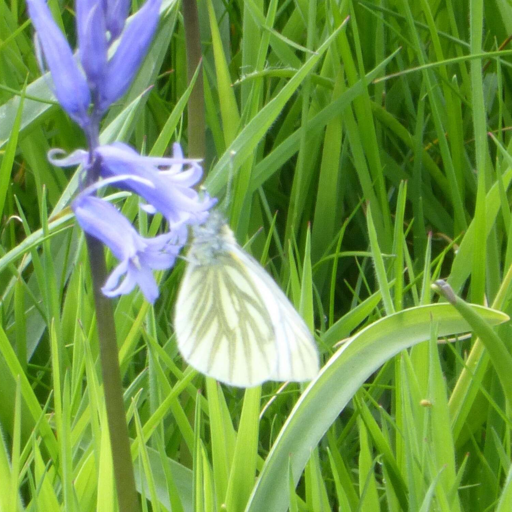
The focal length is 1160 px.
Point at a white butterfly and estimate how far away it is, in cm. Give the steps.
Pixel: (238, 316)
Endpoints: (193, 231), (279, 379)
Size in pixels = √((279 − 193)² + (379 − 231)²) = 171 px
True size ≈ 2.3 cm
Distance from the camera = focal length × true size ÷ size in pixels = 1160 × 2.3 ÷ 171 = 15.6 cm
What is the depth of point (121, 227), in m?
0.121
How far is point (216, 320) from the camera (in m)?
0.159
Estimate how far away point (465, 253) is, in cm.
18.0
